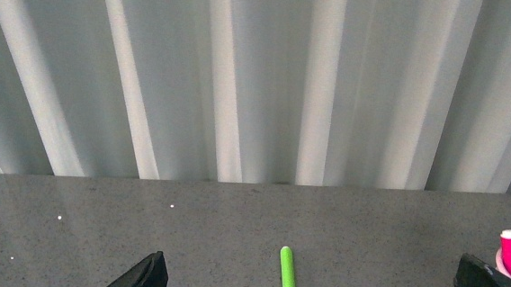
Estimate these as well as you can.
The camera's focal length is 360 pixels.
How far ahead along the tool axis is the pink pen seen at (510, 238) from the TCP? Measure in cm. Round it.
Roughly 22 cm ahead of the tips.
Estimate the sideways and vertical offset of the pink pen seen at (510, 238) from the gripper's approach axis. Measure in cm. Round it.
Move the gripper 23 cm right and 16 cm down.
